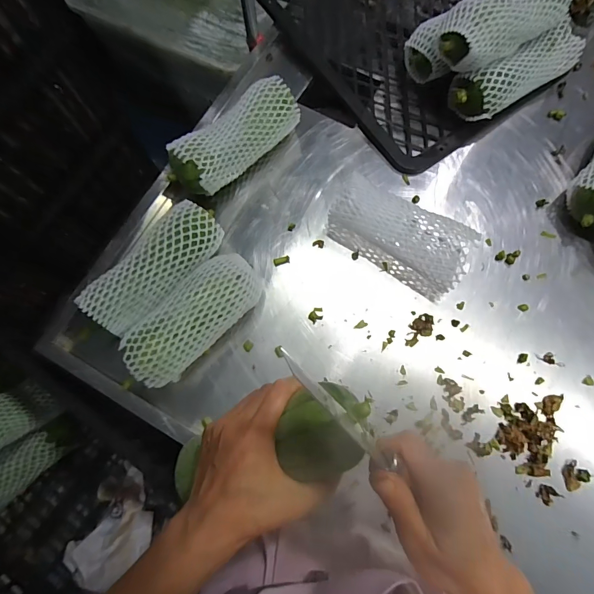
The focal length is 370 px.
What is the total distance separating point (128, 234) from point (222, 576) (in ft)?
1.341

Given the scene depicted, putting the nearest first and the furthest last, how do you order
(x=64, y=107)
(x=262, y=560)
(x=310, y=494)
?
(x=310, y=494) < (x=262, y=560) < (x=64, y=107)

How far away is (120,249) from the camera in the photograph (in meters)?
0.491

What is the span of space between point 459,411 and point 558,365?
140mm

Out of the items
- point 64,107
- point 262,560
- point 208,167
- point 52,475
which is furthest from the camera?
point 64,107

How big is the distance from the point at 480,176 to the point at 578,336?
0.829ft

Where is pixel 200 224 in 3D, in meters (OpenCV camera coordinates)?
(-0.118, -0.089, 0.455)

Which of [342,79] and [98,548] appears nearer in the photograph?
[98,548]

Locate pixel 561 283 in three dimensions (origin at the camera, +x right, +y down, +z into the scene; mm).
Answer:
(353, -19, 496)

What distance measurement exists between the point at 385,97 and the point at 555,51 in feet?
0.749

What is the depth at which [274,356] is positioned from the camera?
480 millimetres

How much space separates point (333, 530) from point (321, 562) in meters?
0.043

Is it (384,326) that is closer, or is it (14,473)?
(384,326)

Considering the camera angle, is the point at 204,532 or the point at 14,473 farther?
the point at 14,473

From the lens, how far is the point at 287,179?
54.6cm

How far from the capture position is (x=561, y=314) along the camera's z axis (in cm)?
48.9

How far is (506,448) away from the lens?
0.447 m

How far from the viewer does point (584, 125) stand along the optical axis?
55.9cm

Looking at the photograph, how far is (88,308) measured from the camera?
0.426 meters

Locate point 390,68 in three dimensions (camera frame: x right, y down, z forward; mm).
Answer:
(147, -360, 587)

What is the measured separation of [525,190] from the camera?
1.748 ft

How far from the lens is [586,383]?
46.4 centimetres

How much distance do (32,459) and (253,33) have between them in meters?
0.760
